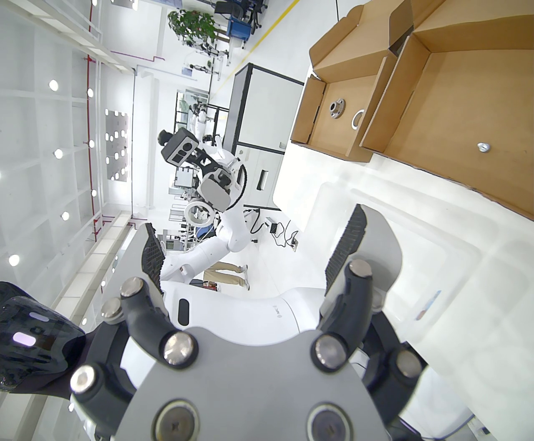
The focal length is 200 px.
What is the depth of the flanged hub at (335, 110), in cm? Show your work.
Physical size ≈ 5.7 cm
Edges: (332, 117), (341, 98)
Size in pixels = √((341 - 332)² + (117 - 98)²) = 21 px
Distance from the camera = focal length · physical size / size in pixels = 200 · 5.7 / 21 = 54.3 cm
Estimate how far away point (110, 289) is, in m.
0.077
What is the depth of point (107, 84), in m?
4.595
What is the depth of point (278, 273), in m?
2.597
